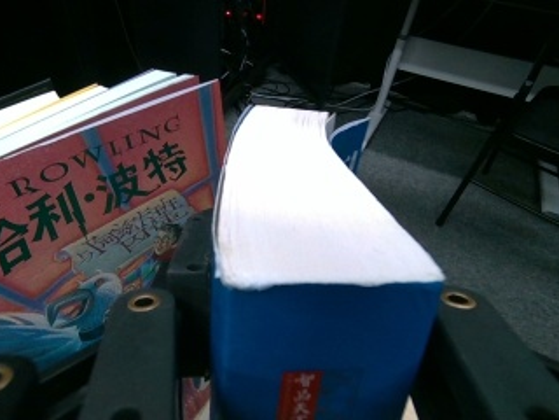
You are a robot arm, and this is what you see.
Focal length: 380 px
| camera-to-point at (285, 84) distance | 197 cm |
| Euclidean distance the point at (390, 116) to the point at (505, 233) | 77 cm |
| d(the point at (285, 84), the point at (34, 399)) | 203 cm |
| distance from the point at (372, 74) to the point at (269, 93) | 54 cm |
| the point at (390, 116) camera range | 190 cm |
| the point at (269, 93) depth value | 190 cm |
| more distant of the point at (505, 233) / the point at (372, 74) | the point at (372, 74) |
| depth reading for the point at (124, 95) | 19 cm |
